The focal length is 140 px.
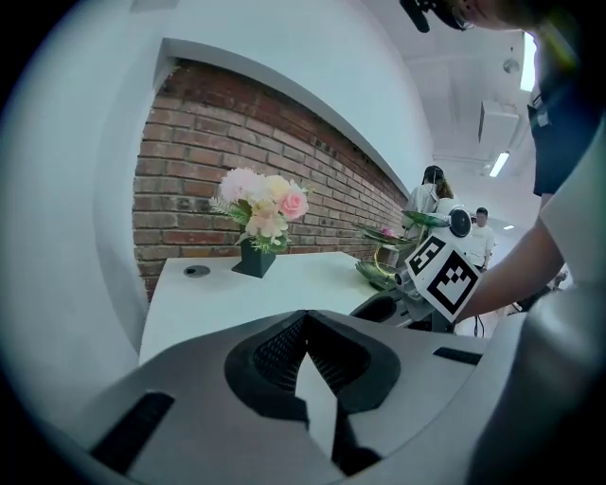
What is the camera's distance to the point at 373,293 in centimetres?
40.2

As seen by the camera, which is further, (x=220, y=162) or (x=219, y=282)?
(x=220, y=162)

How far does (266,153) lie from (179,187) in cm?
35.2

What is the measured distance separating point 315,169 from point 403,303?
28.16 inches

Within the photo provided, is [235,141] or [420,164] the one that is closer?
[235,141]

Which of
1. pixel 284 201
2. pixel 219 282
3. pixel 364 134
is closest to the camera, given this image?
pixel 284 201

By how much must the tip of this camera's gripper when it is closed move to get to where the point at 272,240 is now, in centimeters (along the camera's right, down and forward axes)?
(-6.0, -5.7, 11.8)

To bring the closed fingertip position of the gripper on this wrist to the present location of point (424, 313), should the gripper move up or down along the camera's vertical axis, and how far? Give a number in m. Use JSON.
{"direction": "down", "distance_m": 0.023}

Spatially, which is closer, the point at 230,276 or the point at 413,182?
the point at 230,276

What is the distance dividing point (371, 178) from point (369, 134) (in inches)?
16.73

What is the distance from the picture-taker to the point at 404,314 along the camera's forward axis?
14.2 cm

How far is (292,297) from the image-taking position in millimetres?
316

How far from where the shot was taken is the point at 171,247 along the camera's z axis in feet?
1.32

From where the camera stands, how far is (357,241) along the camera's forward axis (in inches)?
45.50

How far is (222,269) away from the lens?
1.197ft

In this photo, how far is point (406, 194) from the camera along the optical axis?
1.52m

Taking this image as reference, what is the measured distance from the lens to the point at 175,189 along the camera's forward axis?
0.37 metres

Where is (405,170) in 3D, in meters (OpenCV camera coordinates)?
(1.021, -0.720, 1.177)

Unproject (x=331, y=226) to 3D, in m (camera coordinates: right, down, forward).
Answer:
(0.176, -0.099, 0.898)

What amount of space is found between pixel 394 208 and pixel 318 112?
4.754 ft

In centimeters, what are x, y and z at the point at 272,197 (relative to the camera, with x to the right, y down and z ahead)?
(-4.6, -6.5, 19.9)

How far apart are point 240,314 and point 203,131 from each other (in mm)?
577

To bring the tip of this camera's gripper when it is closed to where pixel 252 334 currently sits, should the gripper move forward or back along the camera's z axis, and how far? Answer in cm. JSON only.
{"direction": "back", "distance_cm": 4.3}

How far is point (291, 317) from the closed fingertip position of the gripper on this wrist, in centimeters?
2.4

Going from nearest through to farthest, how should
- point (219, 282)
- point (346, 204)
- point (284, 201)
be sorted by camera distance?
point (284, 201) → point (219, 282) → point (346, 204)

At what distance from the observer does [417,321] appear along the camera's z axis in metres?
0.12

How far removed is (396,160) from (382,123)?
37.2 cm
